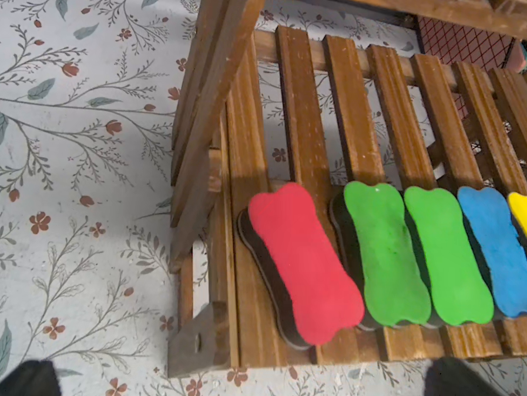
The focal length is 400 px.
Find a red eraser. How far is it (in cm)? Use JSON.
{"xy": [327, 302], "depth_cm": 18.1}
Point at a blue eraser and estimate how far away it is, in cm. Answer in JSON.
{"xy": [519, 295], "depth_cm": 21.6}
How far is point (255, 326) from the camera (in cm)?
17.9
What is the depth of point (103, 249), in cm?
32.8
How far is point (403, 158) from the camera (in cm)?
26.2
